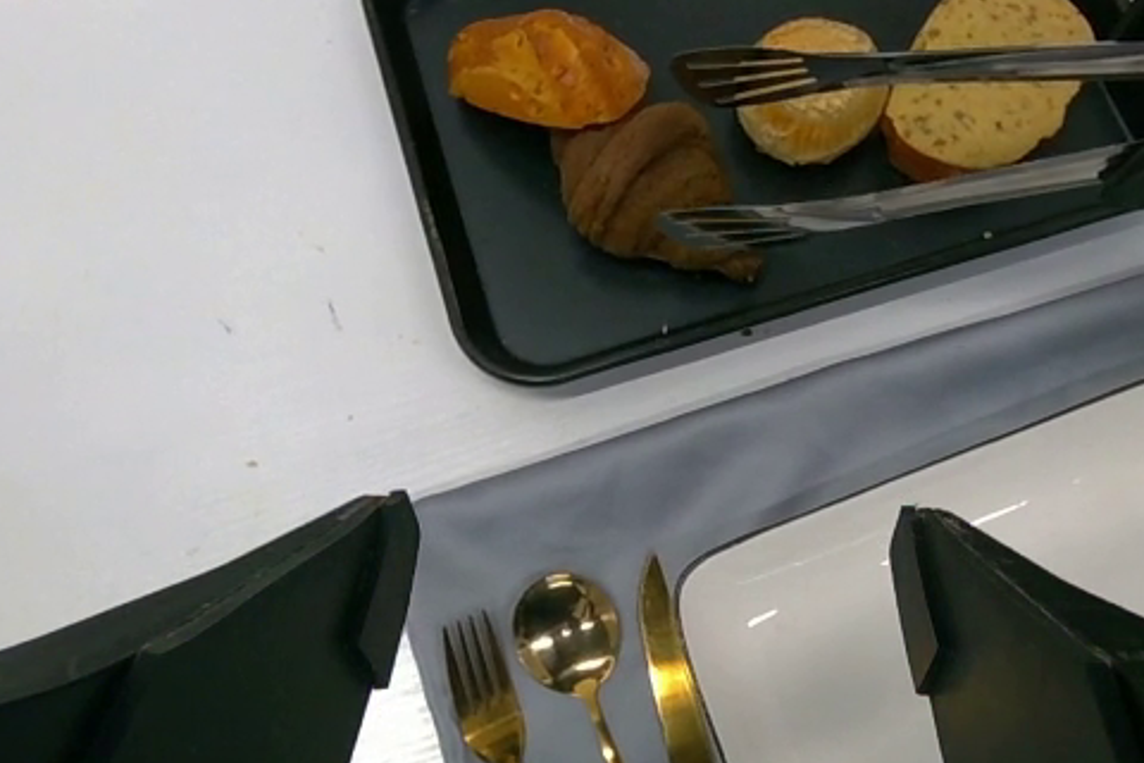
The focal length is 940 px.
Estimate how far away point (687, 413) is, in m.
0.386
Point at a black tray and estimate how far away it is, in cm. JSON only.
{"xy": [461, 199], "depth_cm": 42.1}
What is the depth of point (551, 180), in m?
0.425
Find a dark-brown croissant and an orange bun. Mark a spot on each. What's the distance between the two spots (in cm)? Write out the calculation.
Dark-brown croissant: pixel (635, 182), depth ≈ 37.8 cm
Orange bun: pixel (546, 67), depth ≈ 37.4 cm
Offset in the image plane ≈ 5.7 cm
Depth offset = 37.8 - 37.4 = 0.4 cm
Straight-line distance = √(offset in the image plane² + depth offset²) = √(5.7² + 0.4²) = 5.7 cm
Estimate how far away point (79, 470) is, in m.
0.385
